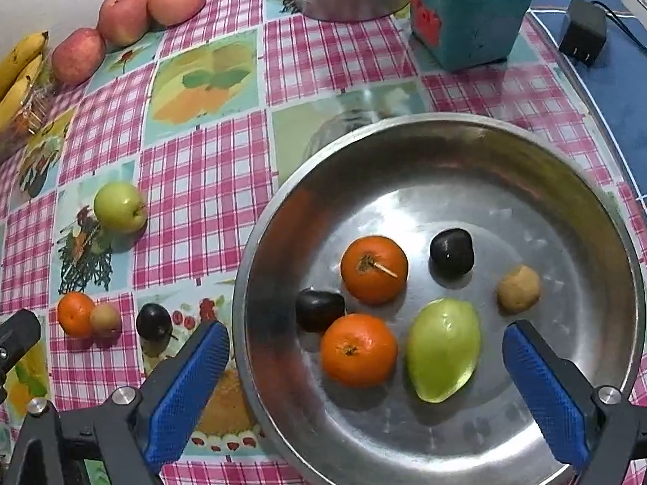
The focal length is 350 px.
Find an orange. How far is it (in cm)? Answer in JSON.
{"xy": [360, 344], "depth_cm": 15.8}
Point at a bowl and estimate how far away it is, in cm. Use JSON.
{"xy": [466, 458], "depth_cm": 15.6}
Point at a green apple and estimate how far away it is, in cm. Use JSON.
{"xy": [118, 203], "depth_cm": 19.7}
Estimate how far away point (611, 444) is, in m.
0.048
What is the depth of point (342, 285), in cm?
20.1
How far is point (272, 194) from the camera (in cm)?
22.4
